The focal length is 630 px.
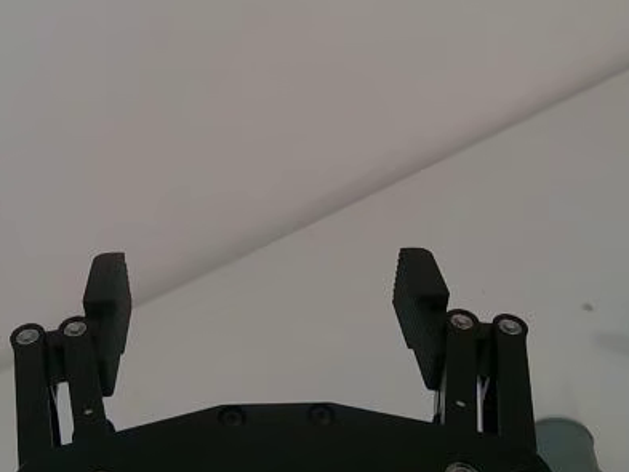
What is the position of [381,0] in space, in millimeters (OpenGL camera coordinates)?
(49, 174, -464)

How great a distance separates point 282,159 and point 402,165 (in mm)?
120

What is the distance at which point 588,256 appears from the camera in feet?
1.29

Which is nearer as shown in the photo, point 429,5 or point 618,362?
point 618,362

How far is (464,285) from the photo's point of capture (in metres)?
0.38

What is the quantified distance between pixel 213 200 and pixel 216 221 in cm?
1.7

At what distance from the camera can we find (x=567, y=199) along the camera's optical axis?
17.55 inches

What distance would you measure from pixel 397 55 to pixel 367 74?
0.103ft

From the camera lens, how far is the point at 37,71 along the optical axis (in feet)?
1.10

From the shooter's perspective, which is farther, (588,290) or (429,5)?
(429,5)

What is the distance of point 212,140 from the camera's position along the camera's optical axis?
0.43 m

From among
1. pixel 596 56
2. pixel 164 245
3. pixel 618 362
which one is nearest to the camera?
pixel 618 362

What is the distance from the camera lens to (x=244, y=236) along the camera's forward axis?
1.553 feet

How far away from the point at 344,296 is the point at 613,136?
28.1 cm

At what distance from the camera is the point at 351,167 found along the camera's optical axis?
20.06 inches

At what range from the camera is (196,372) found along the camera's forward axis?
1.106 feet

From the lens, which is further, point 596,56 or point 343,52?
point 596,56

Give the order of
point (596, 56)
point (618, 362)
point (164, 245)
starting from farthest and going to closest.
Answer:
point (596, 56) > point (164, 245) > point (618, 362)

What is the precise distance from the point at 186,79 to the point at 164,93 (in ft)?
0.06

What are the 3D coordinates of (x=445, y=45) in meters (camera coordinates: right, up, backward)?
(0.106, 0.155, -0.518)

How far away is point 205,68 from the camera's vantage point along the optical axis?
0.40 m

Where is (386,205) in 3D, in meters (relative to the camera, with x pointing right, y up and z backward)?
(0.051, 0.022, -0.461)

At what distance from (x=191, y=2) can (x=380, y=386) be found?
0.813 feet
